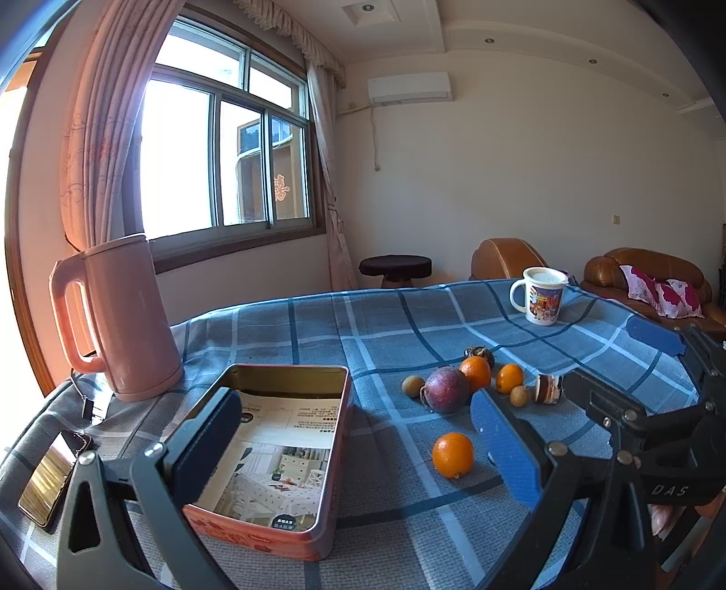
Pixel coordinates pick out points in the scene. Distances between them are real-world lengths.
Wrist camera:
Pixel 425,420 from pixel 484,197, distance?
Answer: Close to 8.2ft.
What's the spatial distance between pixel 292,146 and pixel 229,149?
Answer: I'd say 2.7ft.
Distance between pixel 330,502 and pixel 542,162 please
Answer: Around 9.4ft, point to point.
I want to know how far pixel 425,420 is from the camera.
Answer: 0.9ft.
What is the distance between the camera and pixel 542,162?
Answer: 6.1ft, roughly.
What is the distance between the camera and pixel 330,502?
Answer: I'd say 0.5ft.
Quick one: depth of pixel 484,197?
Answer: Depth: 7.2ft.
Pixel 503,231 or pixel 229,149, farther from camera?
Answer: Pixel 503,231, it's more distant.
